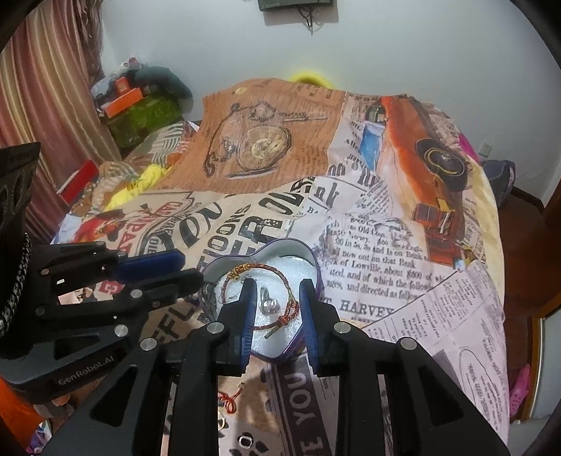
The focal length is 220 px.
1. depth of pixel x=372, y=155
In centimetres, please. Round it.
42 centimetres
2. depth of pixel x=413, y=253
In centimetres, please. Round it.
19 centimetres
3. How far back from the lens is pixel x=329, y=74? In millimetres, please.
1029 millimetres
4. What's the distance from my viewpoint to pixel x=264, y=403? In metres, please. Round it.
0.13 metres
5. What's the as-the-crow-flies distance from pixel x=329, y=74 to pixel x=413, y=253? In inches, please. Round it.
49 inches
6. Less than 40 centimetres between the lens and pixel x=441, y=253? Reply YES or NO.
YES
